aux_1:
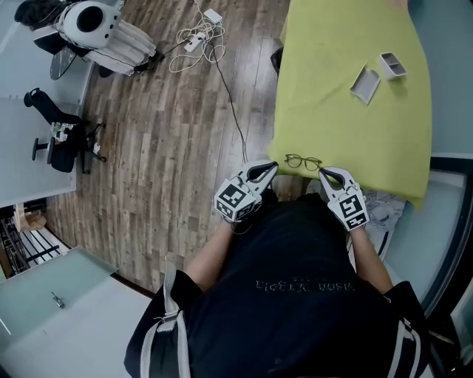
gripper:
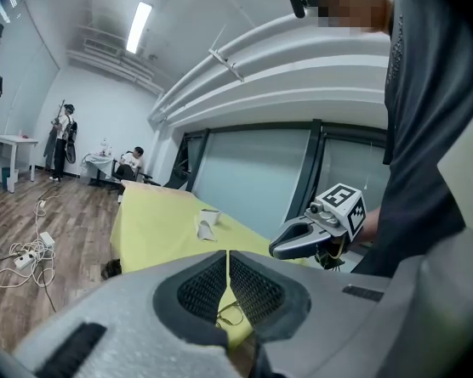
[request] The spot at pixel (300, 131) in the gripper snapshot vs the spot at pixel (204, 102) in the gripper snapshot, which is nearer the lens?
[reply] spot at pixel (300, 131) in the gripper snapshot
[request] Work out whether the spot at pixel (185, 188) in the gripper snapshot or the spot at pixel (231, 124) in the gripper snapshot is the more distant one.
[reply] spot at pixel (185, 188) in the gripper snapshot
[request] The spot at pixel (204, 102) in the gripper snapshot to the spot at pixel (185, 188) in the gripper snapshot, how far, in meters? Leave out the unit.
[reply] 1.45
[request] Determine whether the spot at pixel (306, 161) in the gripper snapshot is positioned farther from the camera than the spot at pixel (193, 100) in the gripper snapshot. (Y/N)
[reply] N
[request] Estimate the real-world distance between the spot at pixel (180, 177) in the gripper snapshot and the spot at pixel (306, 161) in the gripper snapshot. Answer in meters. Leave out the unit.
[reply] 1.78
